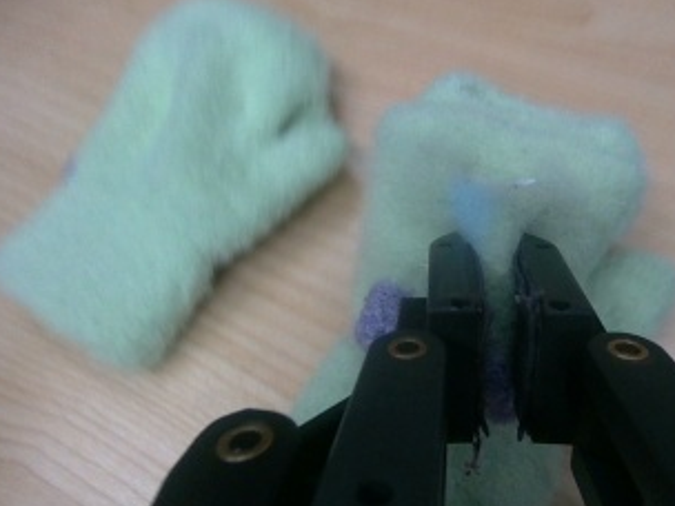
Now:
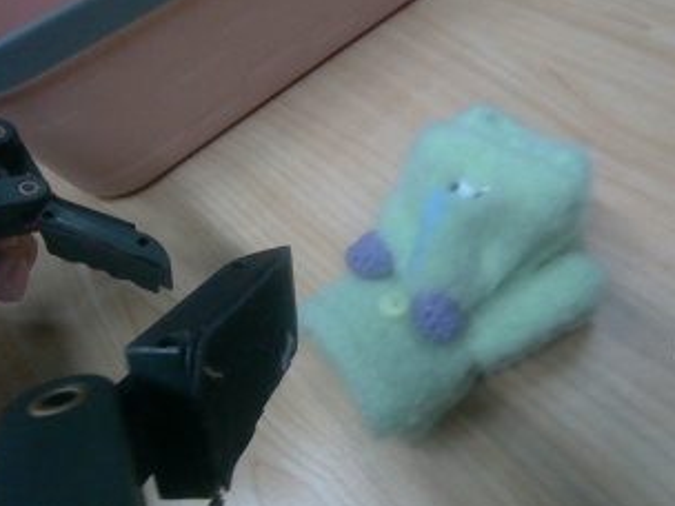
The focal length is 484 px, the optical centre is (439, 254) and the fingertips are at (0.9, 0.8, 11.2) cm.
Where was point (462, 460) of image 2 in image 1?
[217, 371]
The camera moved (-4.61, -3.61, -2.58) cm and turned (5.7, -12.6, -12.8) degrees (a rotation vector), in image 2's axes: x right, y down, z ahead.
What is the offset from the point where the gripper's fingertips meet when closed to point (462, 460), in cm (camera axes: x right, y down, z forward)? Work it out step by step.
In image 1: (217, 371)
Lens distortion: small
Without the rotation = (217, 371) rotated by (-5.7, 12.6, 12.8) degrees = (308, 373)
Parallax in x = 308 − 462 = -154 px
Pixels from centre = 308 − 439 = -131 px
Depth = (focal length × move right − pixels from centre × move ahead) / parallax = (484 × (-4.61) − (-131) × (-2.58)) / (-154) = (-2231.24 − 337.98) / (-154) = -2569.22 / (-154) = 16.7 cm
Right of the camera = (x − centre x) × depth / focal length = (462 − 439) × 16.7 / 484 = 0.8 cm
Down from the camera = (y − centre y) × depth / focal length = (460 − 254) × 16.7 / 484 = 7.1 cm
From the fingertips = (right, down, depth) − fingertips = (0.8, 7.1, 16.7) − (0.9, 0.8, 11.2) = (-0.1, 6.3, 5.5) cm
Between the fingers? no
